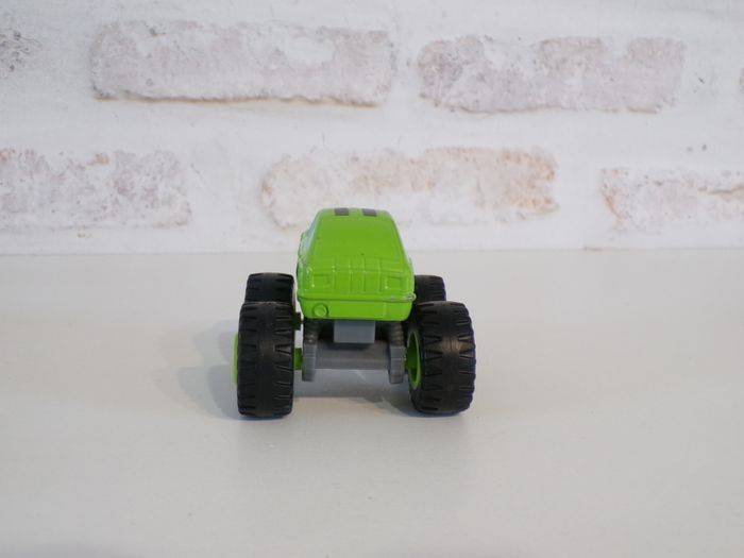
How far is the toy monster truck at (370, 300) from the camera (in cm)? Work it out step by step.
Edges: (234, 340), (474, 340)
Real span ≈ 7.6 cm
Apparent span = 474 − 234 = 240 px
Focal length ≈ 790 px
Distance = focal length × real span / apparent span = 790 × 7.6 / 240 = 25.0 cm
